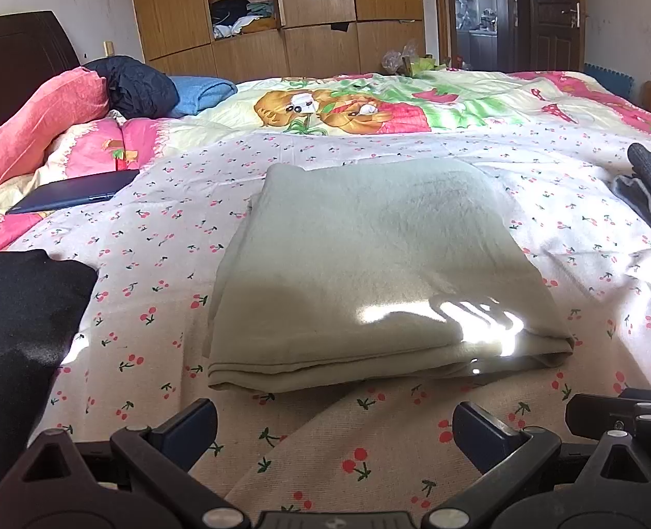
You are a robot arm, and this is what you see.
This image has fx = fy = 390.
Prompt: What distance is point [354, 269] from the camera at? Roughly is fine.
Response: 22 cm

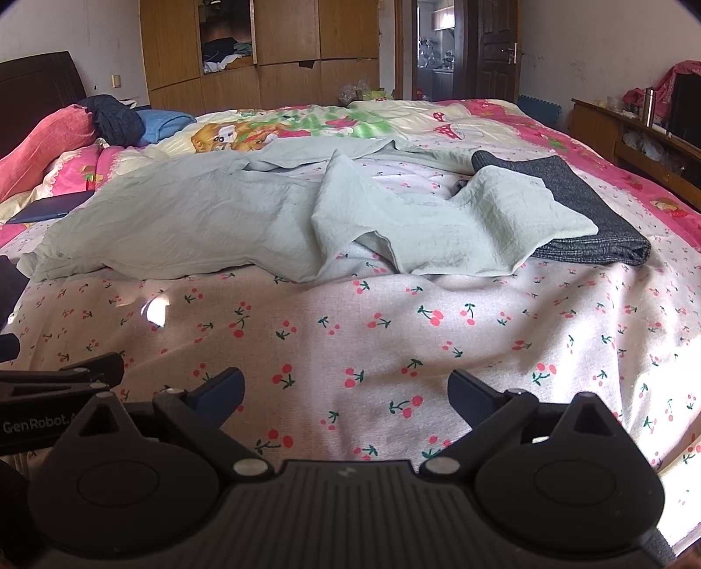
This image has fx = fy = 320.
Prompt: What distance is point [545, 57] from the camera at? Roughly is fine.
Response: 161 cm

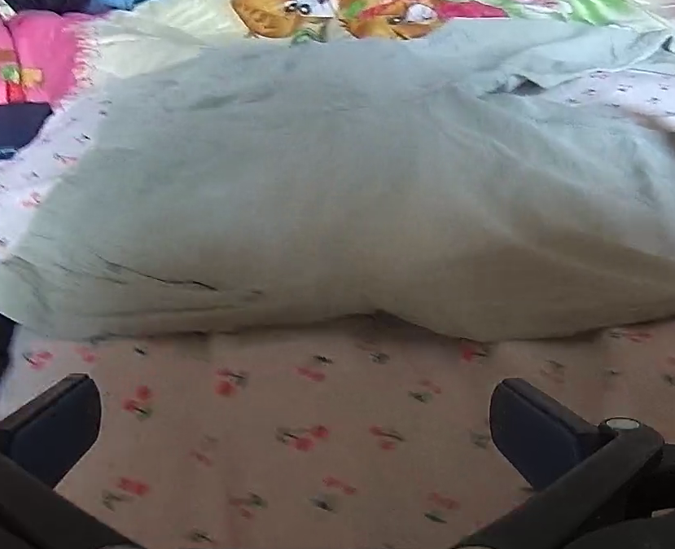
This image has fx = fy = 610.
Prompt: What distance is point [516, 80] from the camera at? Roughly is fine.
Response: 44 cm

